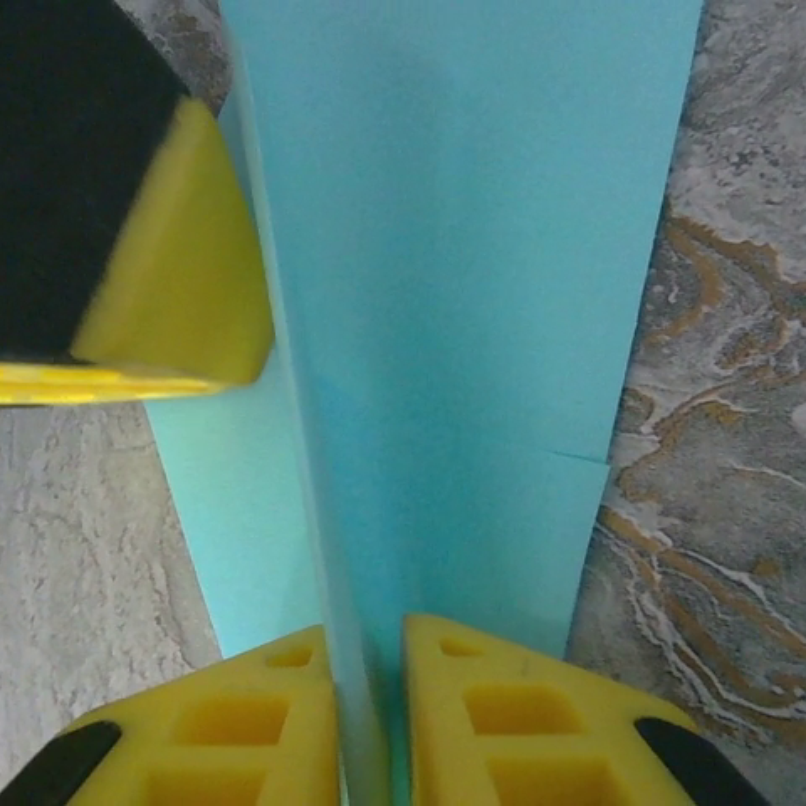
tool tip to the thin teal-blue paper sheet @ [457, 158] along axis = 55 mm
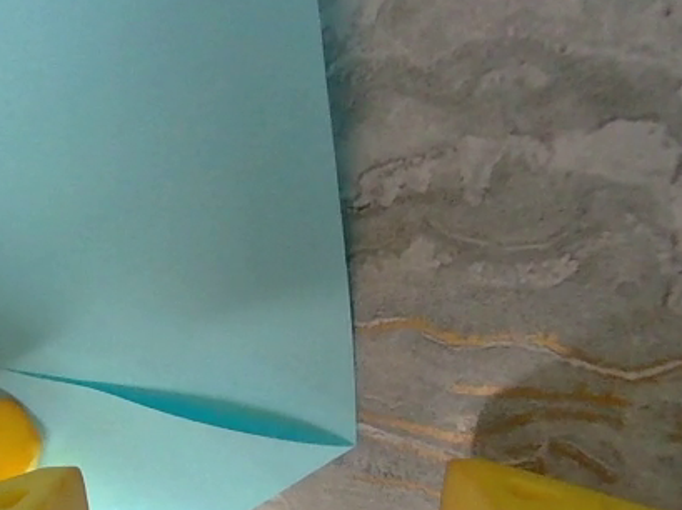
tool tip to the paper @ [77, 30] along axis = 46 mm
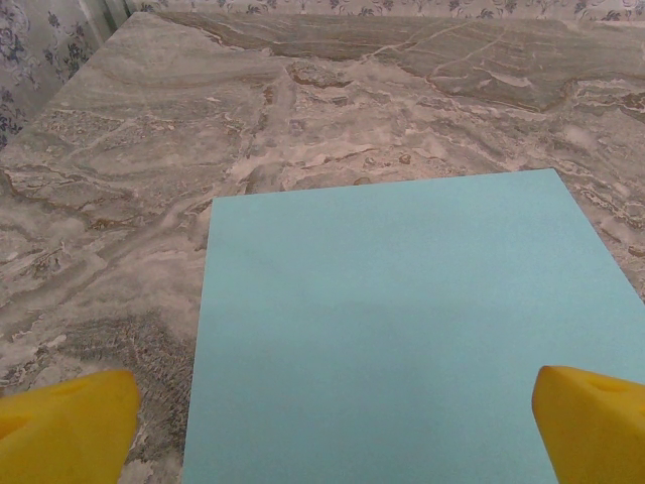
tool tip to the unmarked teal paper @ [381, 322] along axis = 72 mm
